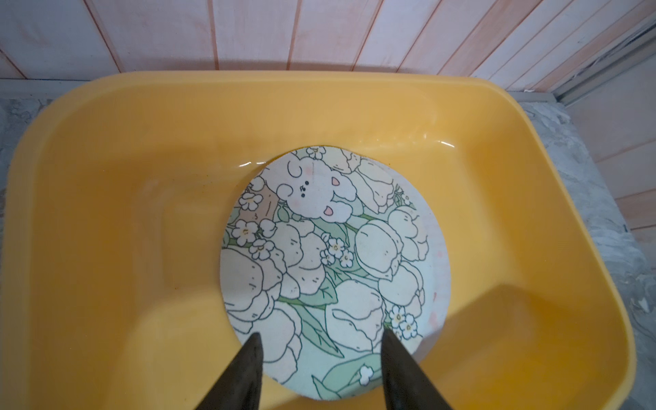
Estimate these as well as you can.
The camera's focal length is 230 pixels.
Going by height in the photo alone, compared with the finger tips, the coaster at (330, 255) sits higher.
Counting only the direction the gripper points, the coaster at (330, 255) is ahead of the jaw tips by 0.085 m.
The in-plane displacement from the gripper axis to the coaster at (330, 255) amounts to 0.006 m to the right and 0.025 m down.
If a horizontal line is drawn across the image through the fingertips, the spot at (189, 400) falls below it.
